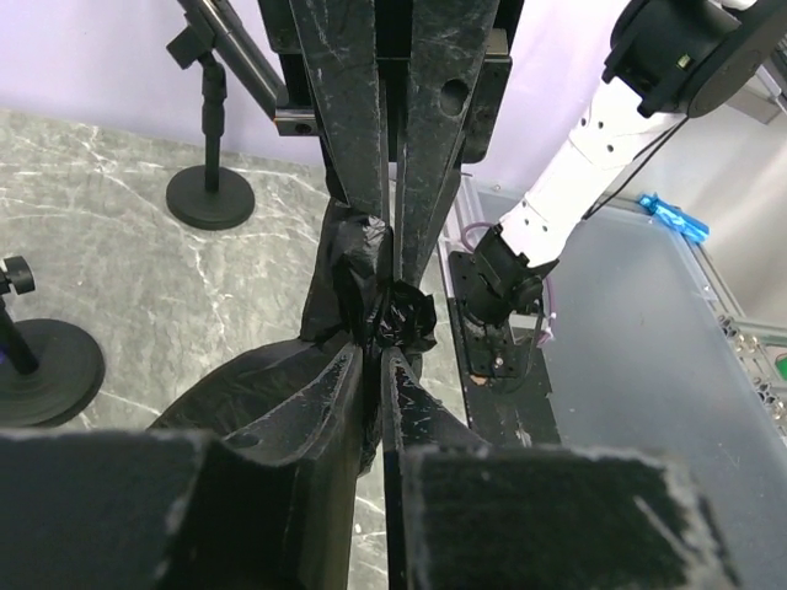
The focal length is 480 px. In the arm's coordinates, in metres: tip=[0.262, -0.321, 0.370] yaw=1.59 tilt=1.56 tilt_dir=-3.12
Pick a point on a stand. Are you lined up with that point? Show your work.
Stand: pixel (51, 359)
Spot straight below the gripper: (372, 355)
Offset right in the picture ≈ -0.239 m
Offset up in the picture ≈ 0.150 m
Picture right, in the arm's axes = (cos(yaw), sin(yaw)) = (cos(1.59), sin(1.59)) = (-0.019, 1.000)
Picture up, in the arm's axes = (-sin(yaw), cos(yaw)) = (-1.000, -0.019)
Move = offset right × picture right + offset up × picture up = -0.239 × (-0.019, 1.000) + 0.150 × (-1.000, -0.019) = (-0.145, -0.242) m
Goal = tip + move = (0.262, -0.321) + (-0.145, -0.242) = (0.117, -0.563) m
Distance to move = √((-0.145)² + (-0.242)²) = 0.282 m
Lined up (within 0.02 m)? 0.282 ≥ 0.02, so no
